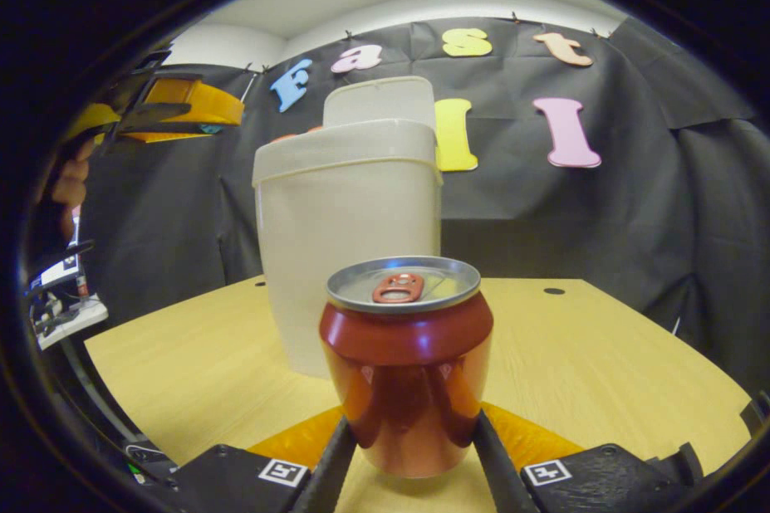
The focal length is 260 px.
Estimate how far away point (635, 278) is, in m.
0.616
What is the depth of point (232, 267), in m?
1.002
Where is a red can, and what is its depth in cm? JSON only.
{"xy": [404, 328], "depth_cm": 7.6}
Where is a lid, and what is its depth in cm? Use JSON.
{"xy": [398, 285], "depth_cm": 9.2}
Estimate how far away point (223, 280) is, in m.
0.987
